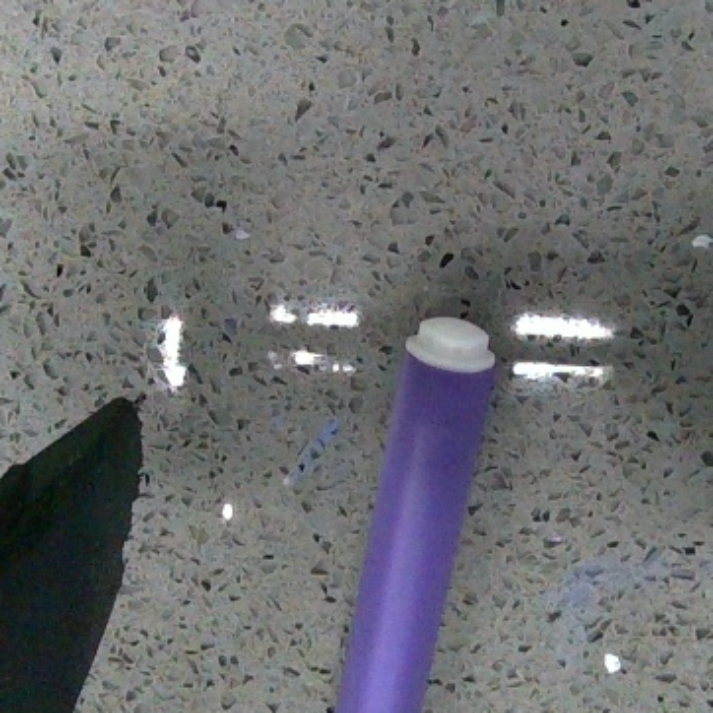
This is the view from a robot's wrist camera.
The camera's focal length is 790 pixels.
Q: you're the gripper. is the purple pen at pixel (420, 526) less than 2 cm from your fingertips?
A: no
